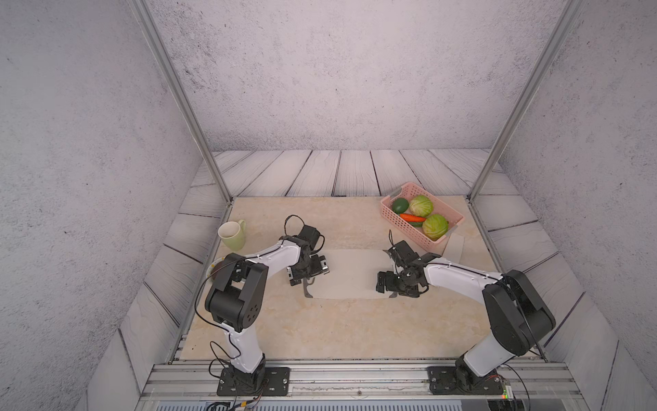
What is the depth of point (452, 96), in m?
0.913
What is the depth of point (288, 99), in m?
0.926
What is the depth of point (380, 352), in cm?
80.4
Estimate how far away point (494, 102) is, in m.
0.930
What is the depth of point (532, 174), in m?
0.896
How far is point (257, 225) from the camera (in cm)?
113.0
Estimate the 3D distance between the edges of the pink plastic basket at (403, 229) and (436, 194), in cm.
23.2
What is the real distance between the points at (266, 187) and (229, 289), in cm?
77.4
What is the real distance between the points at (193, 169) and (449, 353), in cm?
110.5
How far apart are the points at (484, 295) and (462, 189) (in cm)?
88.1
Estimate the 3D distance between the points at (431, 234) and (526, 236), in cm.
32.3
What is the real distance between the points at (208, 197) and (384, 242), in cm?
77.2
